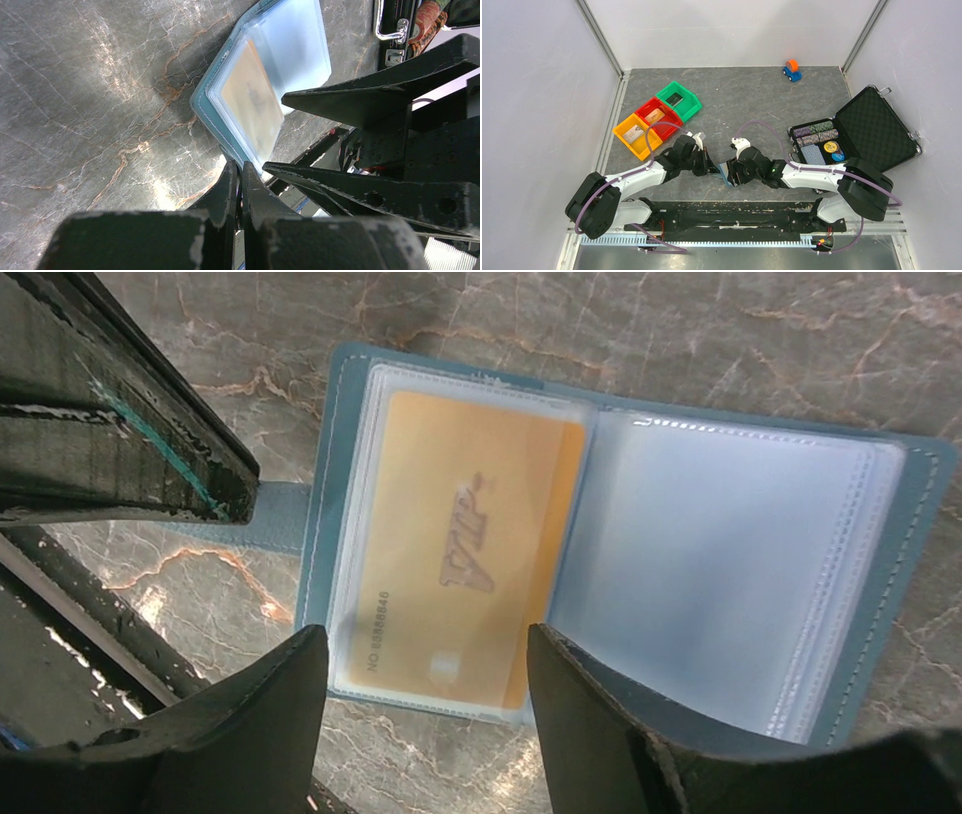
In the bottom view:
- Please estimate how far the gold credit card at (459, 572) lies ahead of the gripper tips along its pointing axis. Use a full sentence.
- Looking down the gripper's axis, the fingertips are behind the gold credit card at (459, 572) by 1.7 centimetres.
